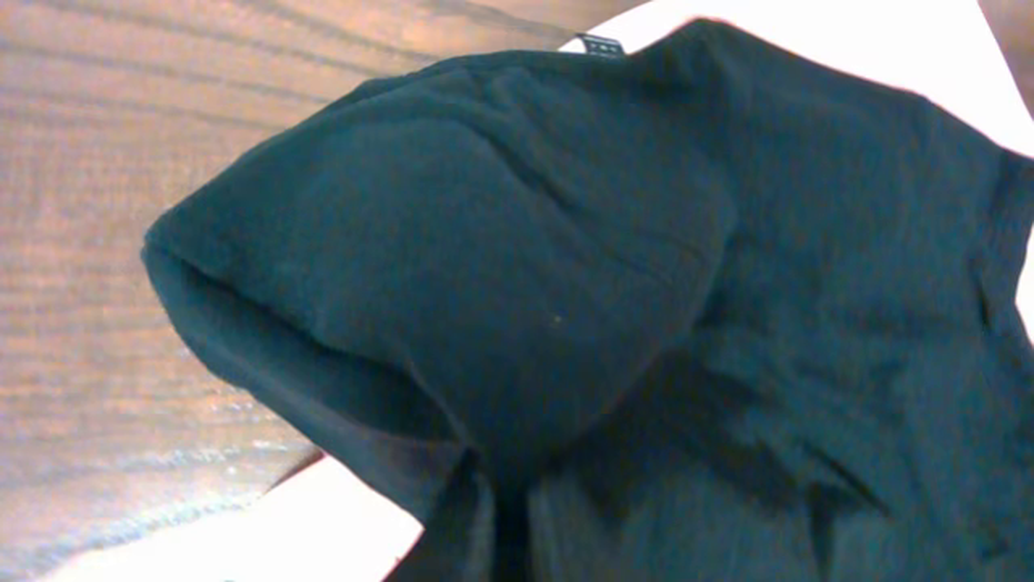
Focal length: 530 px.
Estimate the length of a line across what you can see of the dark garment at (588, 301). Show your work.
Physical span ≈ 37.6 cm
Opposite edges: (163, 301), (1012, 301)
Span in pixels = 1012 - 163 = 849 px
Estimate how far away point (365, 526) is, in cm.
19.4
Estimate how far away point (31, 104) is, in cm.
20.2
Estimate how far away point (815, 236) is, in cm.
24.0
